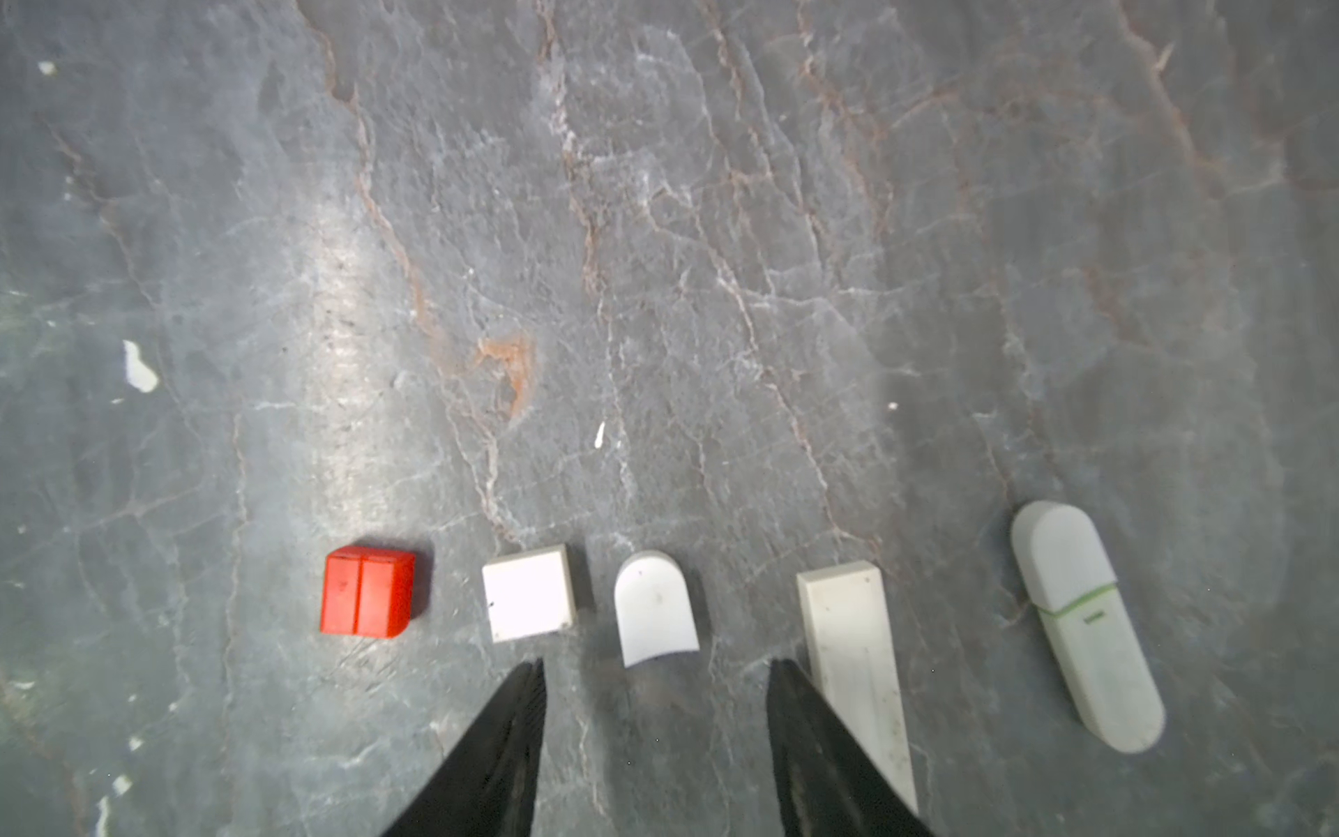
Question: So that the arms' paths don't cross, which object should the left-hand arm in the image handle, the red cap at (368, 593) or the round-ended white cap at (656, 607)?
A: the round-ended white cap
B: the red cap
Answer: B: the red cap

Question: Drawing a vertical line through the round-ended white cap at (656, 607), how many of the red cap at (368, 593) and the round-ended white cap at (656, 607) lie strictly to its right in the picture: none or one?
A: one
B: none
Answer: B: none

